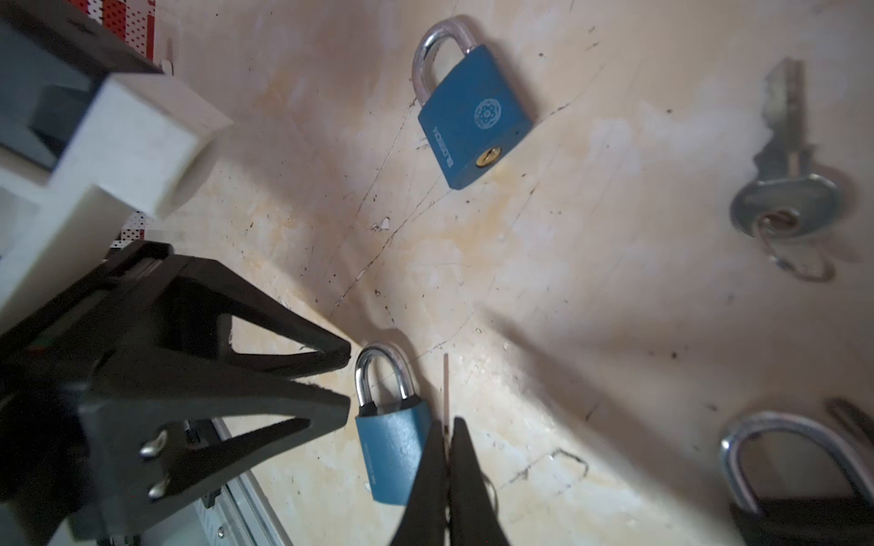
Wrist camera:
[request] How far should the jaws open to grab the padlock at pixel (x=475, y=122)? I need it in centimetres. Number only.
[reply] 3.6
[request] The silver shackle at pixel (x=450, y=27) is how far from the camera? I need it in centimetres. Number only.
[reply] 13.0
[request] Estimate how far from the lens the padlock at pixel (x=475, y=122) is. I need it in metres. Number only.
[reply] 0.113
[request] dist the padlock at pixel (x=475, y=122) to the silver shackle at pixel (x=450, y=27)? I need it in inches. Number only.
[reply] 1.9
